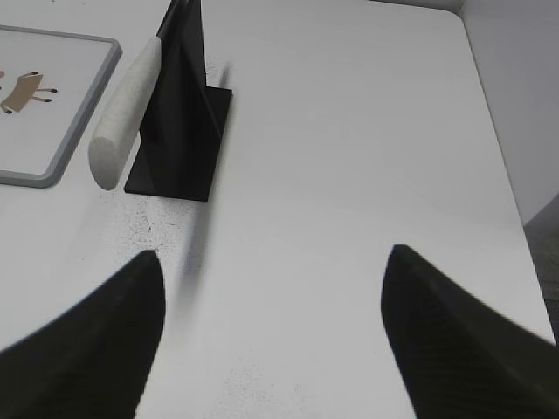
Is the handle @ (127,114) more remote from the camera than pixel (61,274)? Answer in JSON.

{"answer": false}

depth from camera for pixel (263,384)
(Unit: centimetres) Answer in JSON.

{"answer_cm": 31.4}

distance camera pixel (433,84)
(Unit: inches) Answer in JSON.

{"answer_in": 20.7}

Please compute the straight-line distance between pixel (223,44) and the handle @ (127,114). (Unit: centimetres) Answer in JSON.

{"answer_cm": 31.3}

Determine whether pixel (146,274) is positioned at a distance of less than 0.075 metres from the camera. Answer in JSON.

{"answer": false}

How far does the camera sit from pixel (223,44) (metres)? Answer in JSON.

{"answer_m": 0.539}

